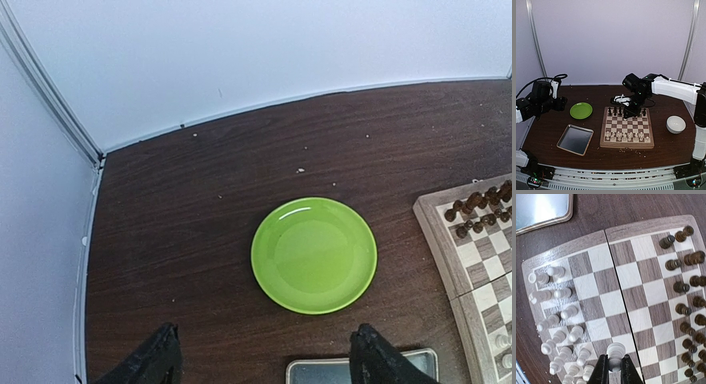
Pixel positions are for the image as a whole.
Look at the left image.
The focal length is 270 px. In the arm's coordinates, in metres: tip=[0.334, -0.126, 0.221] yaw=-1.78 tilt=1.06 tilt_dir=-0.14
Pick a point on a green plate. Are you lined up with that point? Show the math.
Green plate: pixel (314, 255)
Where the gripper would land if it went straight down: (288, 359)
Error right in the picture ≈ 0.035 m
Error up in the picture ≈ 0.123 m
Picture right, in the arm's axes = (cos(yaw), sin(yaw)) = (cos(-1.78), sin(-1.78)) = (-0.208, -0.978)
Picture up, in the arm's axes = (-sin(yaw), cos(yaw)) = (0.978, -0.208)
Move = error right * picture right + error up * picture up = 0.035 * (-0.208, -0.978) + 0.123 * (0.978, -0.208) = (0.113, -0.060) m
Goal = tip + move = (0.334, -0.126) + (0.113, -0.060) = (0.447, -0.186) m
Distance to move = sqrt(0.113^2 + (-0.060)^2) = 0.128 m
Lined up (within 0.02 m)? 0.128 >= 0.02, so no
